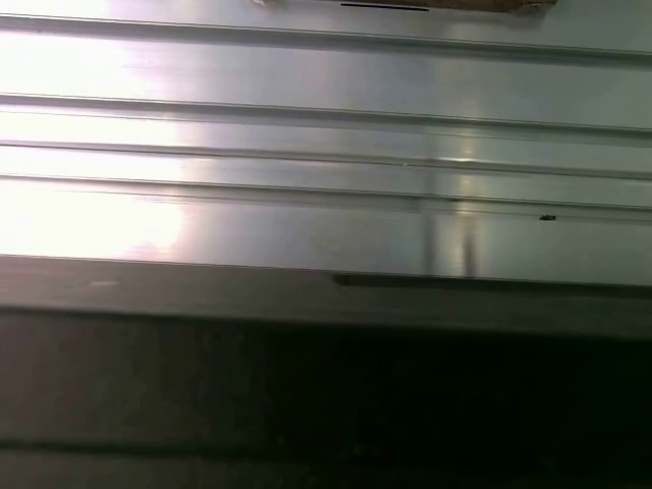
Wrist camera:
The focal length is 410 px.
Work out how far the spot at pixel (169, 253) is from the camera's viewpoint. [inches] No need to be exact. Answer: 8
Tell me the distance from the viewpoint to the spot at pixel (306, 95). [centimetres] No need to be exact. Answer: 20
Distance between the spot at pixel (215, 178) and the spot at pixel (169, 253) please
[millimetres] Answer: 45
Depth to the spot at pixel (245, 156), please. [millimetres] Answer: 207
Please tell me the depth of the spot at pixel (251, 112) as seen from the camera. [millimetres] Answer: 203
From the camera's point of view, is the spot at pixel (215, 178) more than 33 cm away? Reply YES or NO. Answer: NO
